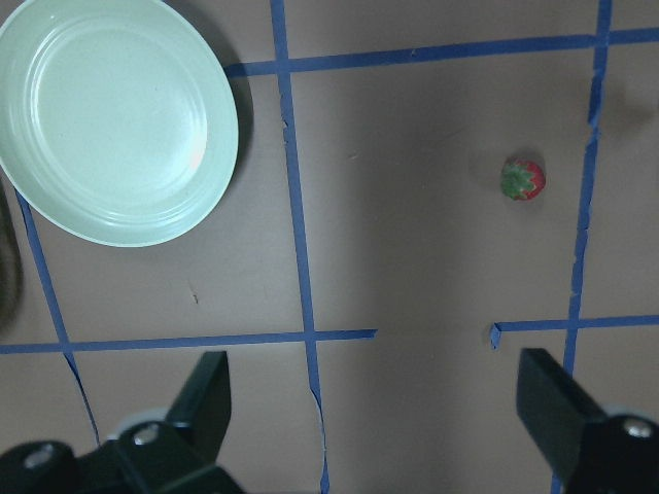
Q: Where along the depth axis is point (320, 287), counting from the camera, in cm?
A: 42.9cm from the camera.
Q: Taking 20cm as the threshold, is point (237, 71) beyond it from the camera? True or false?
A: true
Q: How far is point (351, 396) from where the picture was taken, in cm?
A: Depth: 46.7cm.
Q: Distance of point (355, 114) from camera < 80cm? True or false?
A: true
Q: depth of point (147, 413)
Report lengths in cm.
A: Looks like 48.3cm.
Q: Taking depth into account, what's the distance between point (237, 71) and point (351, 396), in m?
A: Close to 0.311m.
